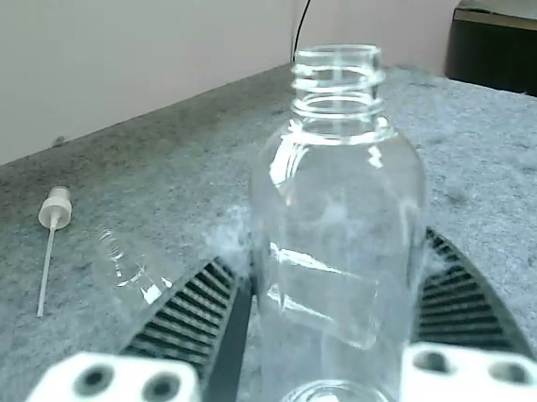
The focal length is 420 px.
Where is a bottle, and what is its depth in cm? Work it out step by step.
Pixel: (129, 270)
Edges: (102, 288), (151, 247)
Apparent size = √((151 - 102)² + (288 - 247)²) = 64 px
Actual size ≈ 4.4 cm
Depth = focal length · actual size / apparent size = 420 · 4.4 / 64 = 28.9 cm
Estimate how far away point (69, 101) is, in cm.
46.9
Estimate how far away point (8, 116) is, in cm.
42.9
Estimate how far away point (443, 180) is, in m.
0.40
